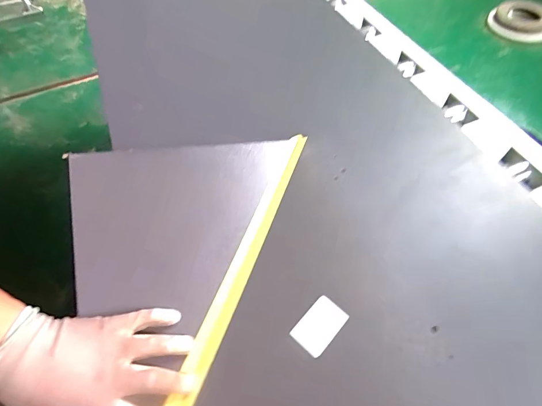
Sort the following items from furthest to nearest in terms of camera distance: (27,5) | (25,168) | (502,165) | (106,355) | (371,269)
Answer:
(27,5), (25,168), (502,165), (371,269), (106,355)

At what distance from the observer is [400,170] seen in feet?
1.748

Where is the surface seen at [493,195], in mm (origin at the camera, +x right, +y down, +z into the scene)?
(362, -13, 528)

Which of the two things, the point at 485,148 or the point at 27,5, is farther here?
the point at 27,5

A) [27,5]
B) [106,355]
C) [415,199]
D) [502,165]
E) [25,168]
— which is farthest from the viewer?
[27,5]

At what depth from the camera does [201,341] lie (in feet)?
1.218

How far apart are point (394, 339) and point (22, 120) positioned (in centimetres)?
209.1

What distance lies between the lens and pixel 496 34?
7.174ft

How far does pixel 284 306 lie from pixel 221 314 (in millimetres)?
100

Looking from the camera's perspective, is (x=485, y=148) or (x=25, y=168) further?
(x=25, y=168)

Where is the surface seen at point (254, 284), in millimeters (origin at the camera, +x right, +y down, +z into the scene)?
(-25, 118, 472)

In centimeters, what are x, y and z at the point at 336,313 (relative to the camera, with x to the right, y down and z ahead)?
(8.0, 13.5, 39.5)

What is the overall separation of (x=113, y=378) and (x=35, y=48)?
7.713 ft

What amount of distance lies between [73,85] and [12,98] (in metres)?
0.344

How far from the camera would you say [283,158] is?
0.530m

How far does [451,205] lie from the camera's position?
514 millimetres

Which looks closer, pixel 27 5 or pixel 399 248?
pixel 399 248

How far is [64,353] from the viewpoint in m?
0.299

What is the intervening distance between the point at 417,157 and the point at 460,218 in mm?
118

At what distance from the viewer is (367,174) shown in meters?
0.527

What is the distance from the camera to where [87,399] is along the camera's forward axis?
0.292m

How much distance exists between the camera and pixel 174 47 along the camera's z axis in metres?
1.387

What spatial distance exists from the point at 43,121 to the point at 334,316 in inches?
76.34
